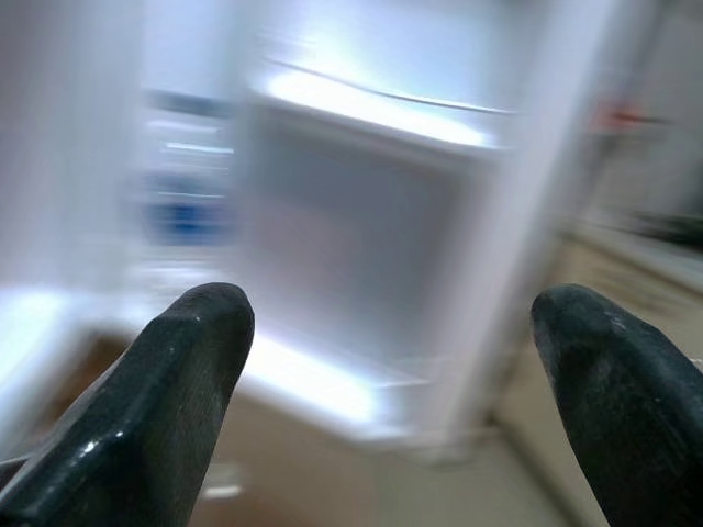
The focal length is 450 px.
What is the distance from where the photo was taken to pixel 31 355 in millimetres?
335

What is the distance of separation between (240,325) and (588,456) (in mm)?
69

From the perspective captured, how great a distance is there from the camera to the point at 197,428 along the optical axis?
7.1cm

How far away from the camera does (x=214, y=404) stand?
80 mm

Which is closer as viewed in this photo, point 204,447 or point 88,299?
point 204,447

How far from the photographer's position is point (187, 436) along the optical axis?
0.07 meters

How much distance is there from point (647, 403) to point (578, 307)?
23 millimetres

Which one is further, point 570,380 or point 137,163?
point 137,163

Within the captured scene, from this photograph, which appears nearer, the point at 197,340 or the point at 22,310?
the point at 197,340

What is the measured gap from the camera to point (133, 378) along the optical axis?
6.2 cm

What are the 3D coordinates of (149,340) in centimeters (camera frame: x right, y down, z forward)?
(-3.2, 1.2, 7.0)

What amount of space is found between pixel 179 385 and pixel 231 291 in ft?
0.10

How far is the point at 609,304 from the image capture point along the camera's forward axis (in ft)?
0.27

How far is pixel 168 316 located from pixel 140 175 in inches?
13.07

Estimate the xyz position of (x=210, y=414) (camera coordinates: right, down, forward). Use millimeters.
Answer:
(-25, 26, 78)

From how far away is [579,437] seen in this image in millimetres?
79

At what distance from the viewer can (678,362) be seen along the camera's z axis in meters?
0.07

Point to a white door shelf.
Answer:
(361, 384)
